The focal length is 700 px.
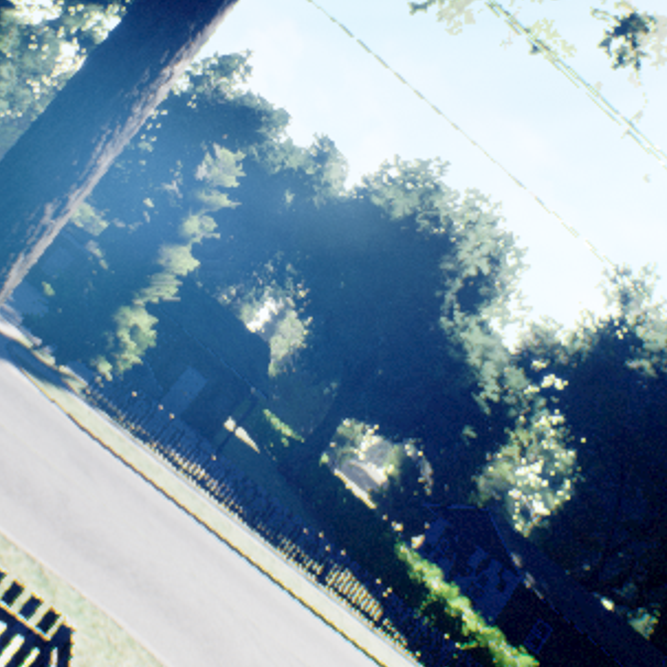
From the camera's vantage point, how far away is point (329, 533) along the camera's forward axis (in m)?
40.2

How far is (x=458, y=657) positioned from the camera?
26.7 metres

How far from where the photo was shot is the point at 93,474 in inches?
630

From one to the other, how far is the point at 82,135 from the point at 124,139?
33 centimetres

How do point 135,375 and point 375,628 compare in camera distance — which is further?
point 135,375

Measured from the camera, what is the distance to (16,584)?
6280 mm

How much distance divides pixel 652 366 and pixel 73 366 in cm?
6085

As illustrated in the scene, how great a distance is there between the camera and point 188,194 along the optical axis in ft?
72.0

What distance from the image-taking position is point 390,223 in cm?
4429

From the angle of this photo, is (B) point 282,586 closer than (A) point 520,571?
Yes

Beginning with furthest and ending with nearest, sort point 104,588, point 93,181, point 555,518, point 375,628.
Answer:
point 555,518
point 375,628
point 104,588
point 93,181

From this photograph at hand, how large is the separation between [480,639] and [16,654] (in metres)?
23.7

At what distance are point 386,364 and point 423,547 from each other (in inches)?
490

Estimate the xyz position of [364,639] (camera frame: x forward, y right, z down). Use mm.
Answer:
(22580, 688, 8425)

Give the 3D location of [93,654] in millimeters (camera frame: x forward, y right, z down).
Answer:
(9206, -2963, 3769)

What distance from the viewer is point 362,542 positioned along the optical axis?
37.9 meters

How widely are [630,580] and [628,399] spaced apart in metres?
27.1

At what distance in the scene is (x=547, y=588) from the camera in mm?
43917

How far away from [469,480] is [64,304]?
5607cm

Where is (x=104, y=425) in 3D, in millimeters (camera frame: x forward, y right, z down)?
(20462, -6620, 2506)

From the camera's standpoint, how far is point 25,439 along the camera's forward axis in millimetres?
14344

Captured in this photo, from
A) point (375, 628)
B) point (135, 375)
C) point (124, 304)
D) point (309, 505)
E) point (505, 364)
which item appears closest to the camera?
point (124, 304)

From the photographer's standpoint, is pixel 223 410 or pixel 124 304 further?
pixel 223 410
